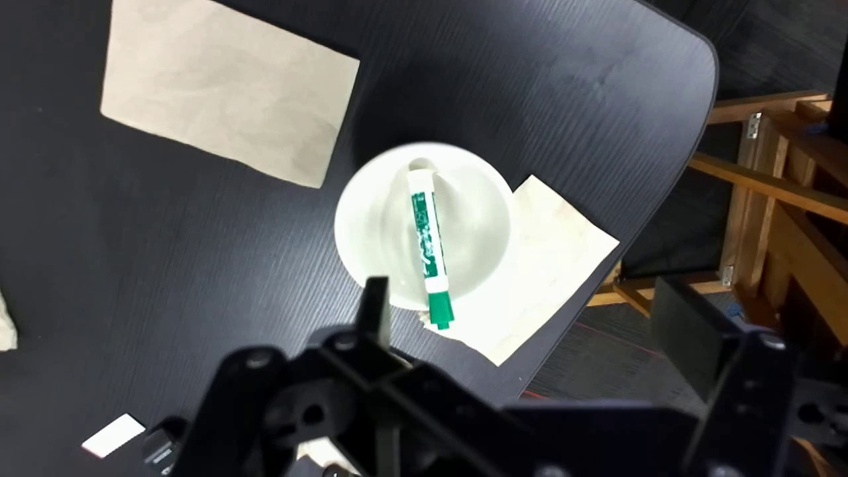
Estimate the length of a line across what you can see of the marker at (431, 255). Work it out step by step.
Real size ≈ 12.6 cm
Endpoints: (419, 169), (442, 329)
Size in the image = sqrt((442 - 419)^2 + (329 - 169)^2) = 162 px
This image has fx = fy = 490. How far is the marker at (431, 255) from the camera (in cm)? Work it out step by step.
Distance from the camera = focal length * real size / size in the image = 490 * 12.6 / 162 = 38.1 cm
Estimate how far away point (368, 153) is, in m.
0.38
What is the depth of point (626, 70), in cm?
35.4
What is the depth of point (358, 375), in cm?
10.3
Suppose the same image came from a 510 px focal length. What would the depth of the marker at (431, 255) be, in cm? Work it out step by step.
Distance from the camera = focal length * real size / size in the image = 510 * 12.6 / 162 = 39.7 cm
